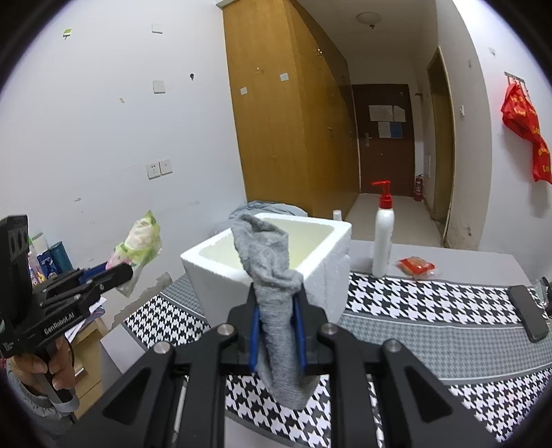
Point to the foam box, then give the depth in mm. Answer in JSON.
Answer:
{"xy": [324, 272], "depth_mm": 221}

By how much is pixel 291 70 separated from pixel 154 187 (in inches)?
47.37

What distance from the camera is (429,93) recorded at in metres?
1.758

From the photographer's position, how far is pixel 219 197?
153.8 centimetres

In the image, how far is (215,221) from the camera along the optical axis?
1533 millimetres

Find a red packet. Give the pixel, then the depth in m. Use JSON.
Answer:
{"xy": [416, 266], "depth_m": 0.383}

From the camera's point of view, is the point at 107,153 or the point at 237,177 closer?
the point at 107,153

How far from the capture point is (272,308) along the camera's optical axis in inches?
3.58

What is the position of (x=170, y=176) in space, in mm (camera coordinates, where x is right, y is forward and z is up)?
(-648, 1140, 356)

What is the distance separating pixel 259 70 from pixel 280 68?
0.584ft

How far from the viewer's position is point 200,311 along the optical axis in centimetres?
39.2

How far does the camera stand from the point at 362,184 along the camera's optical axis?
3.674 meters

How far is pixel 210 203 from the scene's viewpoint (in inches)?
57.65

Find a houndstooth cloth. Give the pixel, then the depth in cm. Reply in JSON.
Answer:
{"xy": [431, 310], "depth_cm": 29.2}

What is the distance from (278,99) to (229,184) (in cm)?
76.2

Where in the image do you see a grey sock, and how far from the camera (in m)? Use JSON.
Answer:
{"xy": [272, 275], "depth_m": 0.098}

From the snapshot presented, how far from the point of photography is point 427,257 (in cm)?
43.1

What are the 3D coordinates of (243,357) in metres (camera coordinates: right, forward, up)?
(-0.012, 0.066, -0.044)

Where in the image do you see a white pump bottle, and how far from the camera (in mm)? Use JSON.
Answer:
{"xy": [383, 237], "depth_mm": 373}

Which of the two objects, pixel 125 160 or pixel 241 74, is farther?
pixel 241 74

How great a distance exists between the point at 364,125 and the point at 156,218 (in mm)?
3576

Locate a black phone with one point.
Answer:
[528, 312]

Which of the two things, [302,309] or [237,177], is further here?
[237,177]
